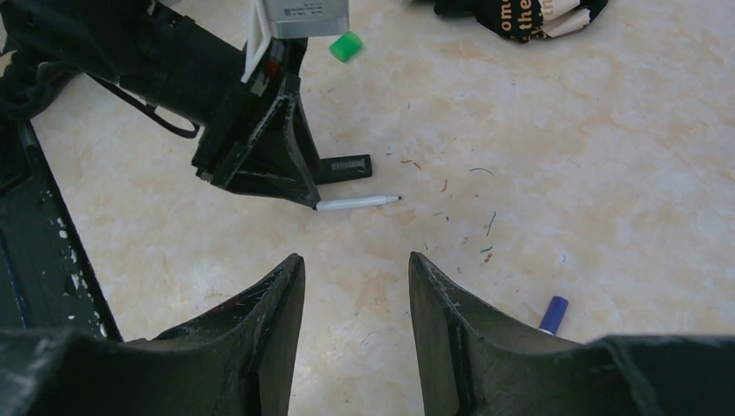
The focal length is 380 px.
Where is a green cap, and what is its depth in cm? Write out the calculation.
Location: (345, 46)
Endpoints: (335, 56), (358, 36)
Apparent span = √((358 − 335)² + (56 − 36)²) = 30 px
Physical span ≈ 3.6 cm
Distance from the camera = focal length × physical span / apparent span = 380 × 3.6 / 30 = 45.6 cm
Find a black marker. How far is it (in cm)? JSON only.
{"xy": [355, 203], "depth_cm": 35.6}
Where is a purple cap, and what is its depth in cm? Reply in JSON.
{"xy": [552, 314], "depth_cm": 29.5}
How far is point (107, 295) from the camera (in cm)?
36.2
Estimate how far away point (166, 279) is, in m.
0.36
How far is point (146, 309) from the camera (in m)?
0.35
